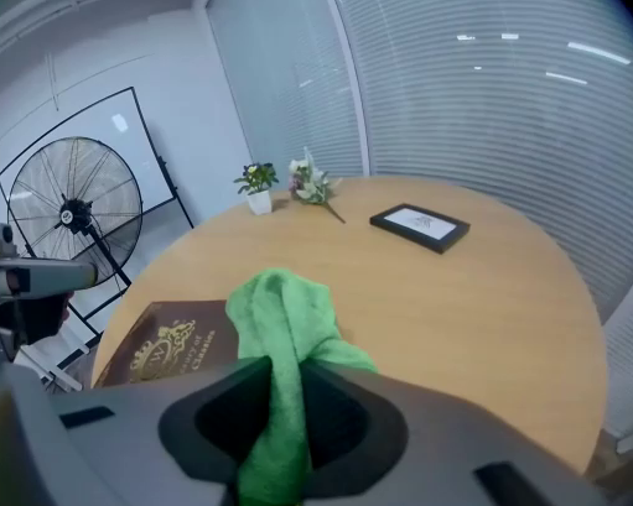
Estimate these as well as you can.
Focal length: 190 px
From the look of it, the cloth located at (284, 345) is 10.1 cm from the camera.
From the lens, the surface at (270, 337) is about 10.3 cm away.
Seen from the camera, the surface at (247, 210) lies at a depth of 60.9 cm.
The distance between the camera and the book cover located at (162, 345) comes out to 13.3 cm.
The image puts the surface at (170, 119) at a depth of 101.5 cm.
